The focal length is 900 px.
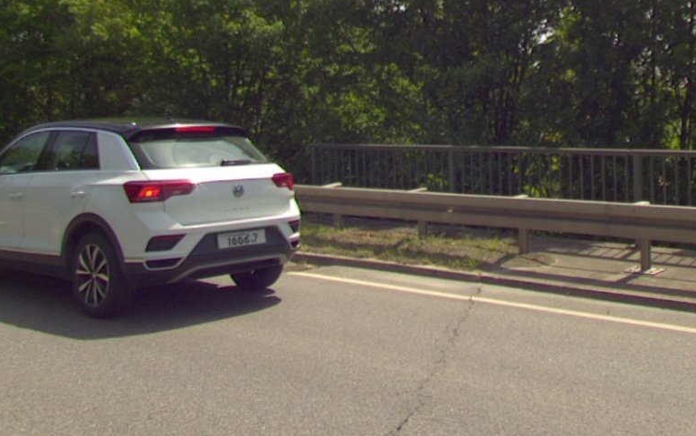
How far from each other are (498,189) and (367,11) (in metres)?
5.63

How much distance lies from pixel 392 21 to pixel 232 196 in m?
9.22

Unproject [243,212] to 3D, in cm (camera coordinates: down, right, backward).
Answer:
(-4, -66, -592)

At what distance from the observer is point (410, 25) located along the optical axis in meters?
14.9

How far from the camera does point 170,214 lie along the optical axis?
21.1 ft

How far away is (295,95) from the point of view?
18.9m

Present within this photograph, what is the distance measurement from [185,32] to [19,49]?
4.59 meters

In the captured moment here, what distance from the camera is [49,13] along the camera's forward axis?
22636 millimetres

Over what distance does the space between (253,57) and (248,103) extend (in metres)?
1.40

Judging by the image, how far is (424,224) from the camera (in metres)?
6.72

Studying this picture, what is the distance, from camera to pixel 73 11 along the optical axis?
21220 millimetres

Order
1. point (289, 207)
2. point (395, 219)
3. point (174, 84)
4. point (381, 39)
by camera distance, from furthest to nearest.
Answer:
1. point (174, 84)
2. point (381, 39)
3. point (395, 219)
4. point (289, 207)

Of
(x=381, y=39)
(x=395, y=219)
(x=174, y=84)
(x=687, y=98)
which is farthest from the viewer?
(x=174, y=84)

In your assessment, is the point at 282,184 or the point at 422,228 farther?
the point at 422,228

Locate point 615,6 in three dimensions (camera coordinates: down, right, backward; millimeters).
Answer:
(-2653, 3497, -11371)

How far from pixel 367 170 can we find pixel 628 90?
22.7ft

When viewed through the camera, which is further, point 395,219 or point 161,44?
point 161,44

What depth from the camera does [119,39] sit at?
67.7 feet

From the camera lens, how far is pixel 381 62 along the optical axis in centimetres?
1471

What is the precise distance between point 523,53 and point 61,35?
13595 mm

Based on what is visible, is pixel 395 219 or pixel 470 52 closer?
pixel 395 219

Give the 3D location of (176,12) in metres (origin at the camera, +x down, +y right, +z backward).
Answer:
(-3.88, -3.31, -17.48)

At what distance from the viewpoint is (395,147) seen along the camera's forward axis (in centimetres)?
1523
